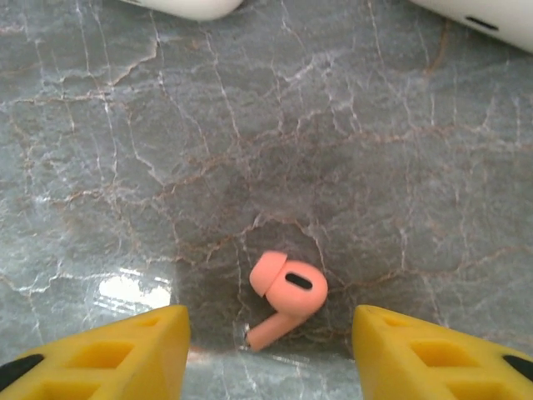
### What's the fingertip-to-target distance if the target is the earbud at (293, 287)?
Roughly 1.4 cm.

